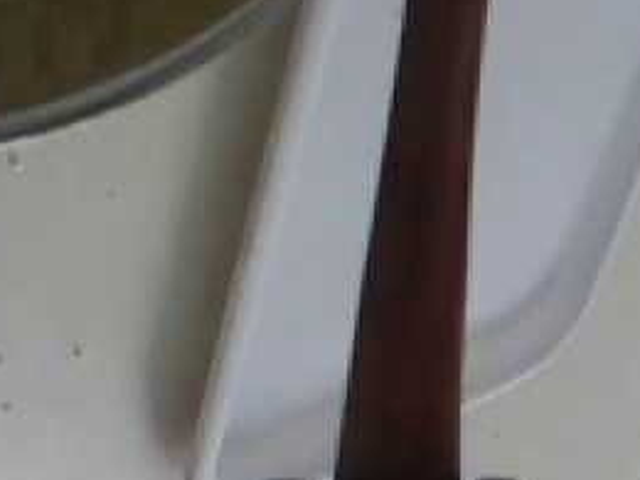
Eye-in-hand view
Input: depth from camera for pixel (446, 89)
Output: 11.3 centimeters
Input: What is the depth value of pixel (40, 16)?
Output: 12.5 centimeters
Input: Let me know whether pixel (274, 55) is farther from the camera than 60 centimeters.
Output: nope
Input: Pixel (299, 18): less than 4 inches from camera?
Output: nope
